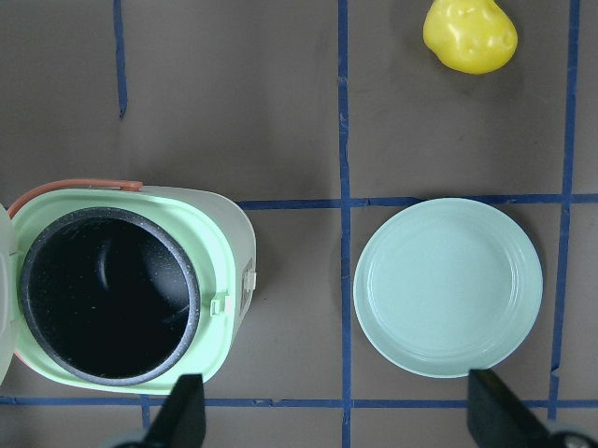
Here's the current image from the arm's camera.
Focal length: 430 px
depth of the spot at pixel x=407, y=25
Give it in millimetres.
About 456 mm.
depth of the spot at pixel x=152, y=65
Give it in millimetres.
About 477 mm.
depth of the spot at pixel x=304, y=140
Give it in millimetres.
About 479 mm.
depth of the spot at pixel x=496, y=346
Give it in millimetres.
About 483 mm.
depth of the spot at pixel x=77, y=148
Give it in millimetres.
About 493 mm.
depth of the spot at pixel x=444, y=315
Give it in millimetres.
About 488 mm.
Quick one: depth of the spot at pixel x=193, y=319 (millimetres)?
About 325 mm.
